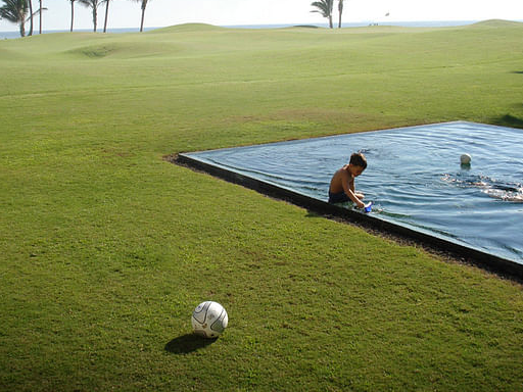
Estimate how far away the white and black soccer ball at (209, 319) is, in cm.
373.2
